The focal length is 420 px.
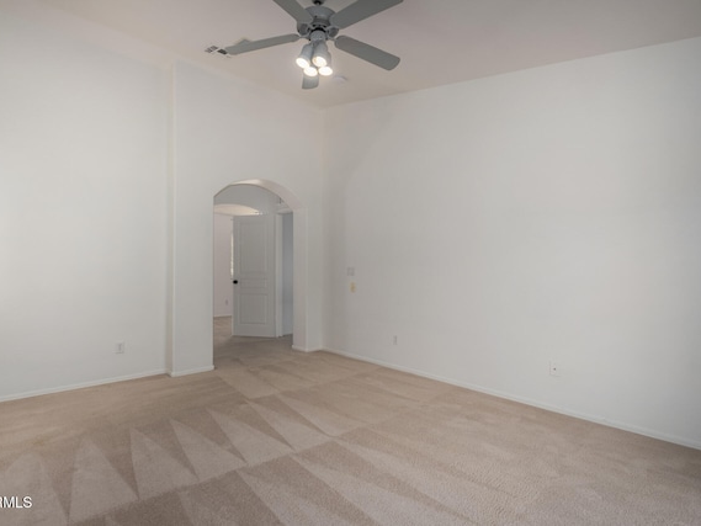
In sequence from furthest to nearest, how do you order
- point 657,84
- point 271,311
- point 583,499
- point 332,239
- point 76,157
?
point 271,311
point 332,239
point 76,157
point 657,84
point 583,499

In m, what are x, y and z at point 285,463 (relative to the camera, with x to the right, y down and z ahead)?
(-0.43, 1.30, 2.71)

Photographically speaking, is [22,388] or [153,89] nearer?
[22,388]

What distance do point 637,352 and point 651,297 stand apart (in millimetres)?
458

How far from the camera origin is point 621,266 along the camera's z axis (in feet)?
11.5

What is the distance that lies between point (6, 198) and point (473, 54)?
443 centimetres

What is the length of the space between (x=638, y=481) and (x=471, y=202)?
108 inches

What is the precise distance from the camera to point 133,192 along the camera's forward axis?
4446mm

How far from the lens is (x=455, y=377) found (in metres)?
4.56

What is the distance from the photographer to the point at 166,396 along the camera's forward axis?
3.94 m

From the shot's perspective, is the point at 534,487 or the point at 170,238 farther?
the point at 170,238

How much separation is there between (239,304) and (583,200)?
5.43 m

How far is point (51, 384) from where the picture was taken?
155 inches

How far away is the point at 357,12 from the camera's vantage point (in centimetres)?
272

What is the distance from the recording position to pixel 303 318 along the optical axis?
5.92m

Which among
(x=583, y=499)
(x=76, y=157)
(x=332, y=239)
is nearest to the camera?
(x=583, y=499)

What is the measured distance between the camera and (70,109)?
4025 mm

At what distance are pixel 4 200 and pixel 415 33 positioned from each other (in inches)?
154

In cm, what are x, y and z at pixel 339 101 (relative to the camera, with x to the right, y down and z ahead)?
(-15, -215, 559)

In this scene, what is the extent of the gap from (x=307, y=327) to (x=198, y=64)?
3.53 meters

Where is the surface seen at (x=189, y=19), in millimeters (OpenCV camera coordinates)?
(-1404, -2119, 3606)

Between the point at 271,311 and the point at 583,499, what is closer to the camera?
the point at 583,499

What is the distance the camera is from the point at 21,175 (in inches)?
148
